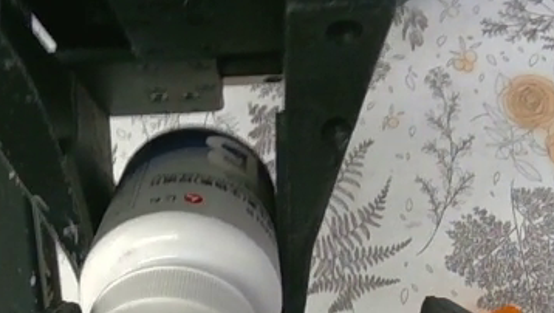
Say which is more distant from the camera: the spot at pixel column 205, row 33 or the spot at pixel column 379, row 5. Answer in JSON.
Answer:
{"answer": "spot at pixel column 205, row 33"}
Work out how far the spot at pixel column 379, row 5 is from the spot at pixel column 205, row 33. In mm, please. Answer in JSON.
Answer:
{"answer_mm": 49}
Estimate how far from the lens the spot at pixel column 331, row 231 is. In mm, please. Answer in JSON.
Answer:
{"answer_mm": 438}
